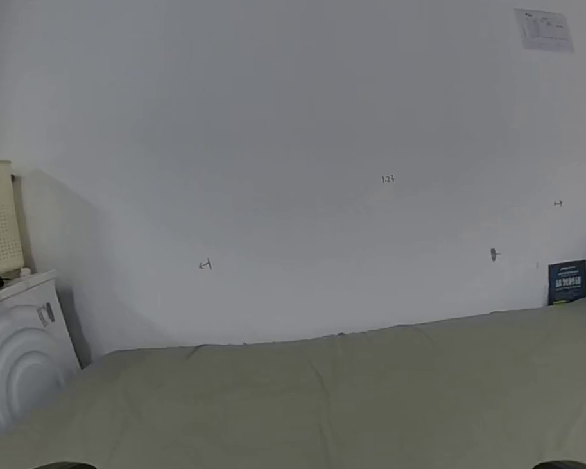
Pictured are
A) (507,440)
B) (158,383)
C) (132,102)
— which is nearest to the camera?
(507,440)

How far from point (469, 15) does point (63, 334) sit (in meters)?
1.845

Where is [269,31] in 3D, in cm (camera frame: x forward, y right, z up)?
(112.4, -8.7, 68.7)

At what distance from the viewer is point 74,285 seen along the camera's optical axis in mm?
1330

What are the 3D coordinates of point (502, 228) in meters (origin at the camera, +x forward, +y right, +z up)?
(1.094, 0.696, 0.040)

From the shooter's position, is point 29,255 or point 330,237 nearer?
point 330,237

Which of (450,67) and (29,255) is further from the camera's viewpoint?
(29,255)

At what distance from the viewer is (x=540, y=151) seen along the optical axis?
1046mm

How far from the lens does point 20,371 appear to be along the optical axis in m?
0.916

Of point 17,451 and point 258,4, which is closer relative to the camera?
point 17,451

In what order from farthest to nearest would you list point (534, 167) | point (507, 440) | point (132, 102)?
point (132, 102), point (534, 167), point (507, 440)

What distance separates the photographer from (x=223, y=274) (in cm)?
123.2

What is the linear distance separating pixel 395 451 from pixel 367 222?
0.753 m

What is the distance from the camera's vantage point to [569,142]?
3.360 ft

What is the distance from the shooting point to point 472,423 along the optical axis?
546 mm

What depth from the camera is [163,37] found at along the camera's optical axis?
3.838ft

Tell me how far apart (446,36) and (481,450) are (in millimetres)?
1192

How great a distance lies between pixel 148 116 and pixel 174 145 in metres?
0.157

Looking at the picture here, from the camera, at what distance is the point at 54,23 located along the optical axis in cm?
121.6

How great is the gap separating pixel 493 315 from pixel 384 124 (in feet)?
2.327

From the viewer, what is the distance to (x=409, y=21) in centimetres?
105.9

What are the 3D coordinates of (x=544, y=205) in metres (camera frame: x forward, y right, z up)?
(1.064, 0.858, 0.128)

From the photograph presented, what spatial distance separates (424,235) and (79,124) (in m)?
1.335
